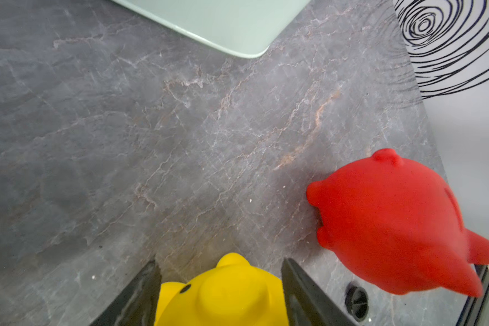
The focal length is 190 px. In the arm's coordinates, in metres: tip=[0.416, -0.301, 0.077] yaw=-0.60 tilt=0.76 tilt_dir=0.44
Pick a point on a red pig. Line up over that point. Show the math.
Red pig: pixel (388, 223)
Where the gripper would land: (184, 238)
Gap right in the image ≈ 0.145 m
Gap up in the image ≈ 0.012 m
Image right, in the arm's axes = (cos(yaw), sin(yaw)) = (cos(-0.60), sin(-0.60)) = (0.825, -0.565)
Image up, in the arm's axes = (-sin(yaw), cos(yaw)) = (0.565, 0.825)
Move = gap right × image right + gap up × image up = 0.145 × (0.825, -0.565) + 0.012 × (0.565, 0.825) = (0.126, -0.072) m
Target = tip + move = (0.416, -0.301) + (0.126, -0.072) = (0.542, -0.373) m
Distance to move = √(0.126² + (-0.072)²) = 0.145 m
Lined up before the move (within 0.02 m)? 0.145 ≥ 0.02, so no
